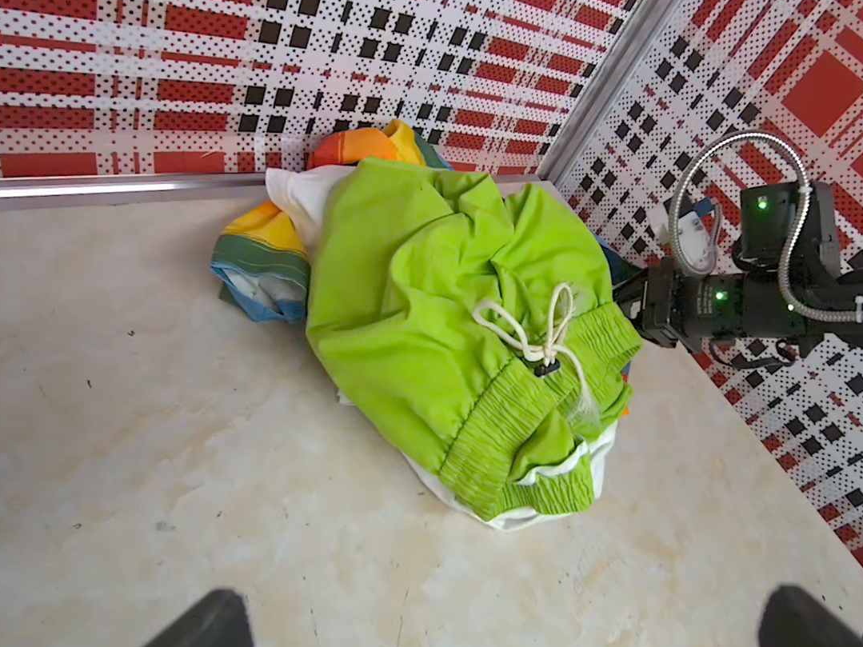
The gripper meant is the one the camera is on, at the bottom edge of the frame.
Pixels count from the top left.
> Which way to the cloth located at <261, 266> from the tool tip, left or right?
left
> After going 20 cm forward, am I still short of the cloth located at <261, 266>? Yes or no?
yes
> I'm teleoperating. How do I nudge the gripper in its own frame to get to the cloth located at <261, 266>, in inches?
7 in left / 3 in down / 13 in forward
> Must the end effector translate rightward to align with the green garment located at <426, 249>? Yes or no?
no
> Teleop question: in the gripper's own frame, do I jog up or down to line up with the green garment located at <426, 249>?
down
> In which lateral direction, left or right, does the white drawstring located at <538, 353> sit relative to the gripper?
right
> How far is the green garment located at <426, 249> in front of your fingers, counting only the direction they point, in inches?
roughly 12 in
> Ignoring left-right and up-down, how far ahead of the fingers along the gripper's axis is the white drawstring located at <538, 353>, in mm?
roughly 283 mm
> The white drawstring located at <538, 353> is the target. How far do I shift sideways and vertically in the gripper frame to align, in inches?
1 in right / 5 in down
